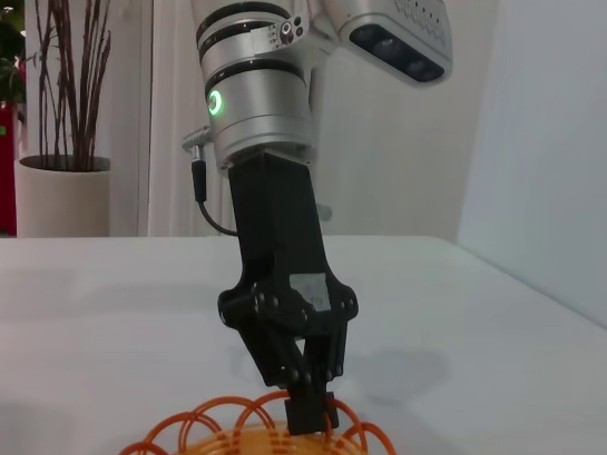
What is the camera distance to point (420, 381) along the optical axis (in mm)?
490

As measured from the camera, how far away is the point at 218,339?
20.95 inches

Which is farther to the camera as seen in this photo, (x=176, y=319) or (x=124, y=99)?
(x=124, y=99)

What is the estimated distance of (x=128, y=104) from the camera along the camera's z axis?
6.493 ft

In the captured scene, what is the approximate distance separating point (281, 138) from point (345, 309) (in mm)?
95

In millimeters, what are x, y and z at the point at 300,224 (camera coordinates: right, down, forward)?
(-2, -2, 349)

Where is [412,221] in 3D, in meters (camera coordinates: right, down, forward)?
(0.194, -0.010, 1.190)

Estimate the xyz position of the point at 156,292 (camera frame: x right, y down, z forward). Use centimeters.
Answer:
(-13.5, 6.0, 62.6)

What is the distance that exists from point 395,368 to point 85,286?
298mm

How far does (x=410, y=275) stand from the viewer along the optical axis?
0.736m

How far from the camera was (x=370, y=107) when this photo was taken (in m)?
1.388

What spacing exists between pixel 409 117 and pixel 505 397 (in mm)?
804

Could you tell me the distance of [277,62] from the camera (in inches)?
13.86

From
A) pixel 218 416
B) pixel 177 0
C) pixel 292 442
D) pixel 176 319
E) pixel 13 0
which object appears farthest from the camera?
pixel 13 0

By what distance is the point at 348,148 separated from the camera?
150.0 cm

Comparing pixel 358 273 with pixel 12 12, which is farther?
pixel 12 12

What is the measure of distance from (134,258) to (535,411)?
434 millimetres

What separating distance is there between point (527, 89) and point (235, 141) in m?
0.516

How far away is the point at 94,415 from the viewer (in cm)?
41.3

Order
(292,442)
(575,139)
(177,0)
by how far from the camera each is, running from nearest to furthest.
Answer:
1. (292,442)
2. (575,139)
3. (177,0)

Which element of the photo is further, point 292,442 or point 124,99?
point 124,99

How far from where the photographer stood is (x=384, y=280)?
0.711 m

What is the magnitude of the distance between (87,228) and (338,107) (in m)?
1.126
